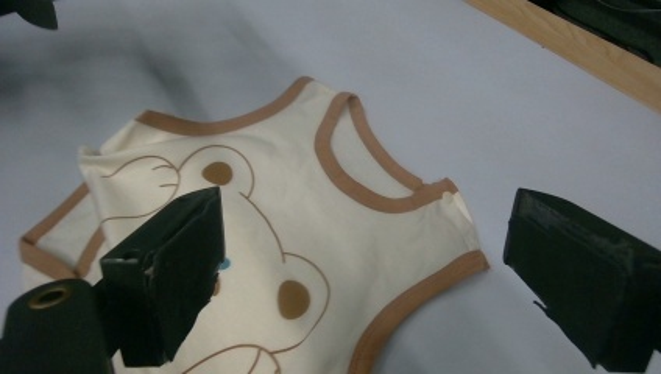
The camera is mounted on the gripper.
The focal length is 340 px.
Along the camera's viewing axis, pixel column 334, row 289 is 8.2in out.
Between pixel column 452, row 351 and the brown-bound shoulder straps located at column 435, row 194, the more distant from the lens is the brown-bound shoulder straps located at column 435, row 194.
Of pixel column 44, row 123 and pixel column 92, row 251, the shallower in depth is pixel column 92, row 251.
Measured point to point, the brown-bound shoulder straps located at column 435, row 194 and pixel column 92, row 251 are 9.4in apart.
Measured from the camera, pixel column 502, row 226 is 9.0in away.
